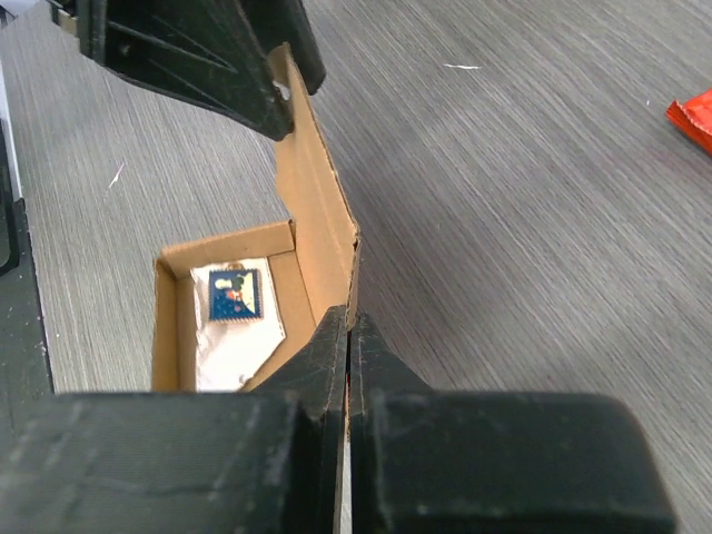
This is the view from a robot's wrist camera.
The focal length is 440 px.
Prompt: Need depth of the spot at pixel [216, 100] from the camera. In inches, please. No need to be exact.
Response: I'd estimate 8 in.

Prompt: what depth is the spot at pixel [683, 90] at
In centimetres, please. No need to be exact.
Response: It's 24 cm away.

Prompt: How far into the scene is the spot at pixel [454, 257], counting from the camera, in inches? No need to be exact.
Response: It's 10 in away.

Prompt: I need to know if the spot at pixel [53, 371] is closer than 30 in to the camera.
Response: Yes

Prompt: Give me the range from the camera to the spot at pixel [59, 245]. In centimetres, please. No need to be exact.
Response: 37 cm.

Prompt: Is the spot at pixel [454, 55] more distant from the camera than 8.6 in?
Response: Yes

